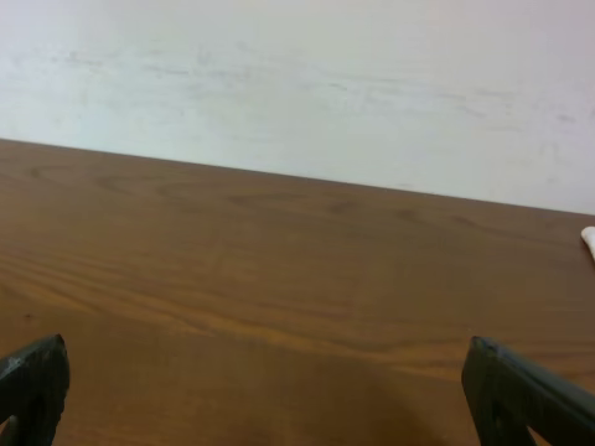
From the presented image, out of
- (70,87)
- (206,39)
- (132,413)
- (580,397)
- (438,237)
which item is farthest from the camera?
(70,87)

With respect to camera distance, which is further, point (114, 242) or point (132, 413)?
point (114, 242)

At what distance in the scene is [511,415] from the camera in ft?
0.275

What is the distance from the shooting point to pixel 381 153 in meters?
0.589

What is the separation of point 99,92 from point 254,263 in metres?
0.399

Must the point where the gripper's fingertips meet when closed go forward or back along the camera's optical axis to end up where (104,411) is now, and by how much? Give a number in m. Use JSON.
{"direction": "forward", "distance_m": 0.160}

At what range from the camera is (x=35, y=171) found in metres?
0.545

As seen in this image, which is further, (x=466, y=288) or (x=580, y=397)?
(x=466, y=288)

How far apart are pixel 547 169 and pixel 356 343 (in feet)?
1.360

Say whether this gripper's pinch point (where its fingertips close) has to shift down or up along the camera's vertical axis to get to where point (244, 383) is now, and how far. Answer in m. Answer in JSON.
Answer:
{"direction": "down", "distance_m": 0.081}

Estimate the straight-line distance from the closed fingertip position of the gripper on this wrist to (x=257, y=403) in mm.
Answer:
204

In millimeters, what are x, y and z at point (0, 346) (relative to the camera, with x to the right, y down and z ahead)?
(-227, 94, 287)

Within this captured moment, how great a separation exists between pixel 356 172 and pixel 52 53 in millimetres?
493

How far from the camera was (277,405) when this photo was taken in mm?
276

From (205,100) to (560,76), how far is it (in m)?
0.463

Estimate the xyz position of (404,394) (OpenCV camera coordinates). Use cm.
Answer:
(7.7, 12.4, 29.7)

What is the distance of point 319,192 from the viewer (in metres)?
0.574

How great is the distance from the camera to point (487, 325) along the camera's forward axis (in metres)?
0.373

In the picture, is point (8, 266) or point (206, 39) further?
point (206, 39)

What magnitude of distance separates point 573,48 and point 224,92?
1.436 feet

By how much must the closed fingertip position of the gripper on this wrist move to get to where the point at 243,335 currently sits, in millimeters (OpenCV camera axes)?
(-36, 57, 232)

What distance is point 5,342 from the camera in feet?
0.951

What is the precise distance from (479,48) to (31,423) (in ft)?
1.891

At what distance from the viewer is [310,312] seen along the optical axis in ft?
1.180

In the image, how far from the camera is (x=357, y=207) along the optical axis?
1.794 feet

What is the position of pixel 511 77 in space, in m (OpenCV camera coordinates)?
(0.267, -0.183, 0.524)

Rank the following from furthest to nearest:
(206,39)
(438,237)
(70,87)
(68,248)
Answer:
(70,87)
(206,39)
(438,237)
(68,248)
